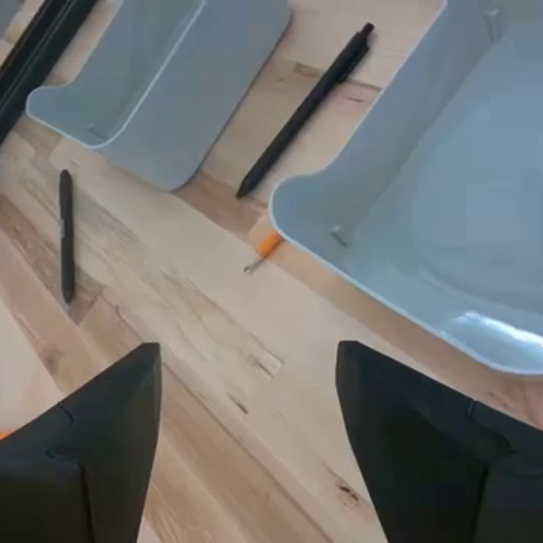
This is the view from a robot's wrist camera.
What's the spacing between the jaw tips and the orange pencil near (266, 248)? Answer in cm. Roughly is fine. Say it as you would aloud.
twenty-one centimetres
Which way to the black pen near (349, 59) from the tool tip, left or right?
right
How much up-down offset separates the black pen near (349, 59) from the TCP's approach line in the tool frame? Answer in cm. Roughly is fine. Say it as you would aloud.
up by eight centimetres
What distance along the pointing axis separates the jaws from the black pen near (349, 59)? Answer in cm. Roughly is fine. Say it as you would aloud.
twenty-six centimetres
